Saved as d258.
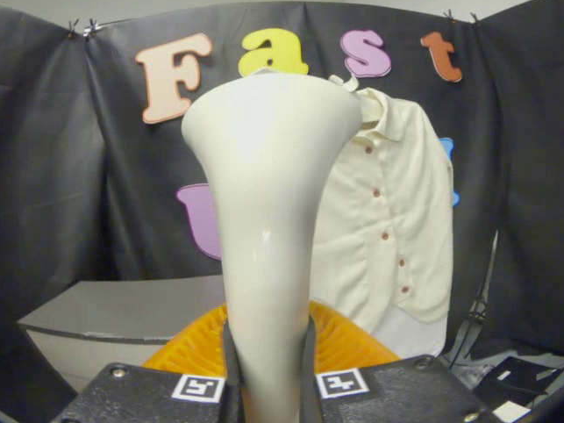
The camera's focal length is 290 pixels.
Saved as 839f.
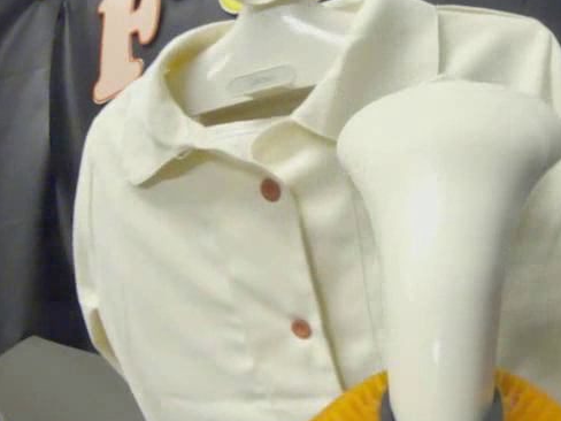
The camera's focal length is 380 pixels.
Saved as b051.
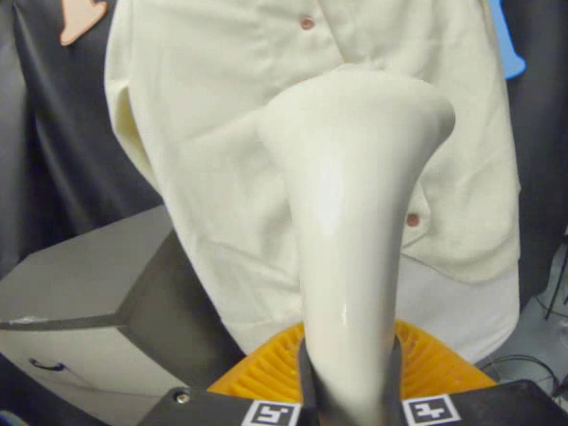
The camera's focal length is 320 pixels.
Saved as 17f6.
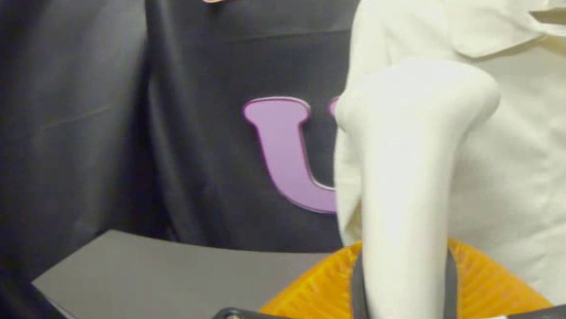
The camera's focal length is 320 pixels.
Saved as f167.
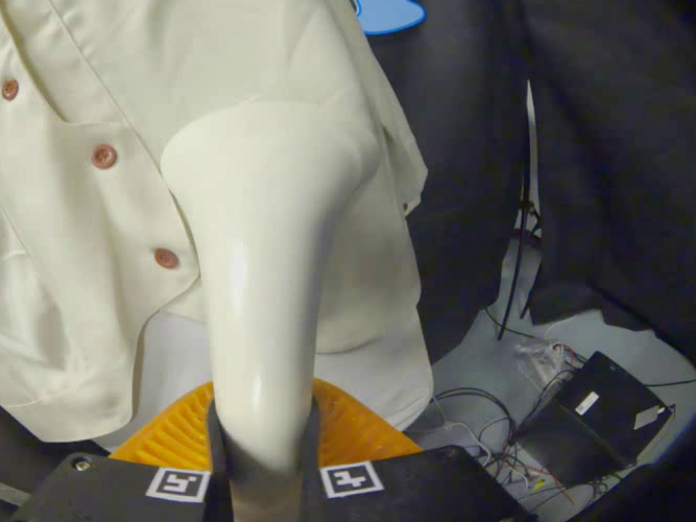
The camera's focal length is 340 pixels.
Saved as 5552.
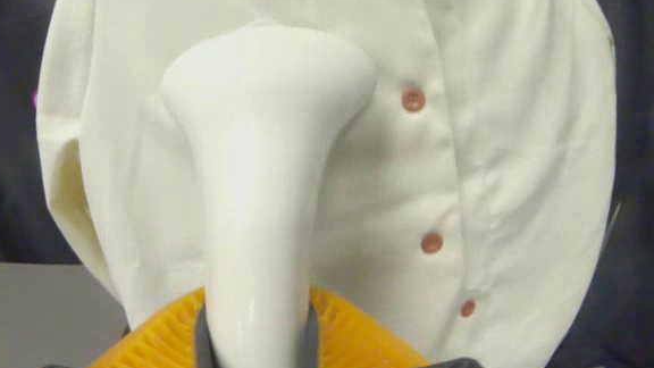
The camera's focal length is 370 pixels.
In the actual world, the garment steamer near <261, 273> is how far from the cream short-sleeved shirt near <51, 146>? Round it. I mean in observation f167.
~0.15 metres.

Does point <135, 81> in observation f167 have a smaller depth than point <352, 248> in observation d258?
Yep.

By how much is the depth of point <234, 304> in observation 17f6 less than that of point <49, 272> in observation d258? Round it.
0.20 metres.

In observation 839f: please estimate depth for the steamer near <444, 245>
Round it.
~0.10 metres.

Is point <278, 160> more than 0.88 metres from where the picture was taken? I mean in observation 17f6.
Nope.

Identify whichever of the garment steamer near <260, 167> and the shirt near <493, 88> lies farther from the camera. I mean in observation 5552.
The shirt.

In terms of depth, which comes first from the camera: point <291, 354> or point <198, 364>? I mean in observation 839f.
Point <291, 354>.

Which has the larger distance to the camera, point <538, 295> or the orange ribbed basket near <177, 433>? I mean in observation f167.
Point <538, 295>.

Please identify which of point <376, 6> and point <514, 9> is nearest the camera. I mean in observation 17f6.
Point <514, 9>.

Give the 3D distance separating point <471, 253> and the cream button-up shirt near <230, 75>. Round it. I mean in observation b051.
~0.34 metres.

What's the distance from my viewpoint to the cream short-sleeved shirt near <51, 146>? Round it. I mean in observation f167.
~0.12 metres.

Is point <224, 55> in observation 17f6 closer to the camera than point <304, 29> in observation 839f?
Nope.

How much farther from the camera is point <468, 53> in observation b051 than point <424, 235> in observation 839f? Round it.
0.14 metres.

